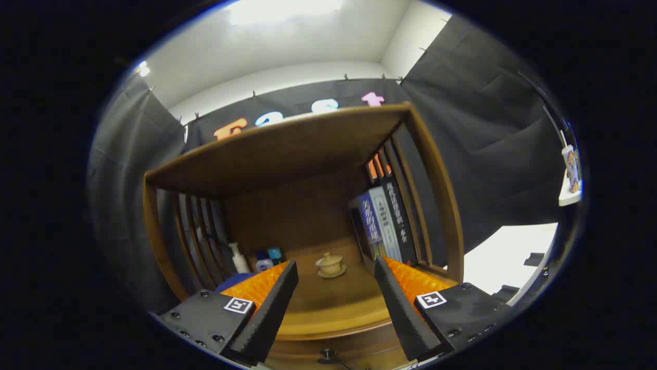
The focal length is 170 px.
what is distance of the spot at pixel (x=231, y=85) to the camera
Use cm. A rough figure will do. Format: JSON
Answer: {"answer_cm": 122}
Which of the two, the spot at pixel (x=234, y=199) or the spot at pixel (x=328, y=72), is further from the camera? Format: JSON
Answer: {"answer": "spot at pixel (x=328, y=72)"}
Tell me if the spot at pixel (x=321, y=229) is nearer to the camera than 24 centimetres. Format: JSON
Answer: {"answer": false}
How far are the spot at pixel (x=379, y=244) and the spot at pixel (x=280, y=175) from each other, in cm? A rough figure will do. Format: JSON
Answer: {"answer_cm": 34}
